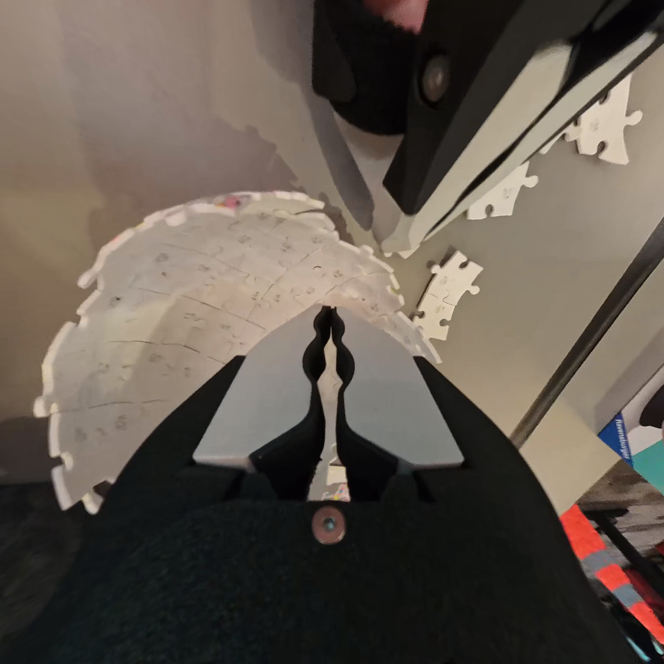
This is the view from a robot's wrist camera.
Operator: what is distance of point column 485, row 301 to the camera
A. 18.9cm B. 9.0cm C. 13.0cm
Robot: A
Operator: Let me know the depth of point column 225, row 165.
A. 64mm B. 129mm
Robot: B
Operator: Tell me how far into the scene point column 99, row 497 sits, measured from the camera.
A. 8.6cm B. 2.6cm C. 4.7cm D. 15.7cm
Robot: A
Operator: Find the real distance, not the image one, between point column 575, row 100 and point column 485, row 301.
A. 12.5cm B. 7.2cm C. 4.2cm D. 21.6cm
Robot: A
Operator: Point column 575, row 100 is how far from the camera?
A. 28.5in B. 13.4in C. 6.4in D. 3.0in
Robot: D
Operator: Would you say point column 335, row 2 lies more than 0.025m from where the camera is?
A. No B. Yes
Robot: B
